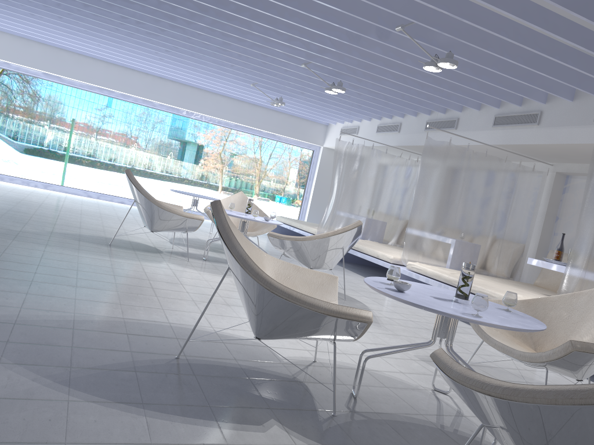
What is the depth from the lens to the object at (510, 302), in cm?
246.4
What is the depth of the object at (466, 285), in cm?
238.6
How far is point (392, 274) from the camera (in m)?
2.43
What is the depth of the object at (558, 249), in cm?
525.1
